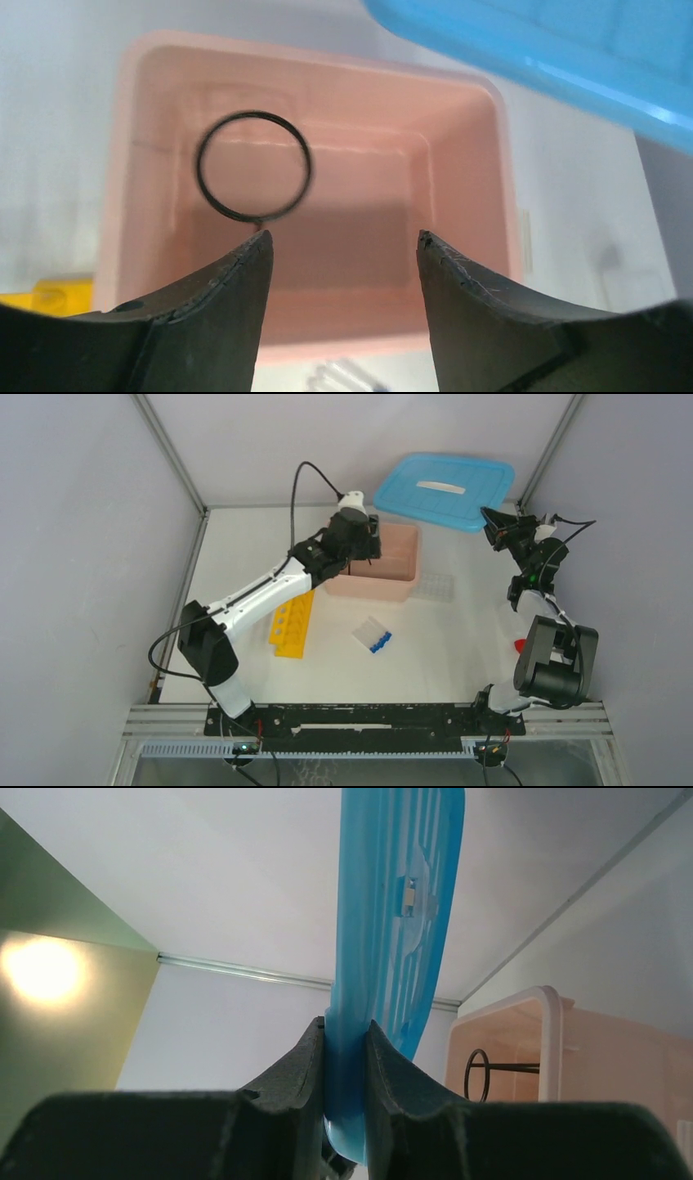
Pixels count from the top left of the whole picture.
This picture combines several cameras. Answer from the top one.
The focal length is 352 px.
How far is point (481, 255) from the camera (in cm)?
30.2
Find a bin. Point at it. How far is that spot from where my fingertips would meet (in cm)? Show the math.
Where the fingertips would meet: pixel (344, 238), depth ≈ 14.9 cm
Bin: pixel (457, 165), depth ≈ 33.9 cm
Forward = object depth - fingertip depth = 33.9 - 14.9 = 19.0 cm
Right of the fingertips ≈ 10.8 cm
Down from the fingertips ≈ -5.0 cm
Distance = √(forward² + right² + down²) = √(19.0² + 10.8² + (-5.0)²) = 22.4 cm
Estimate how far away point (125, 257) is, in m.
0.209
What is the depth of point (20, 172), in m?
0.314
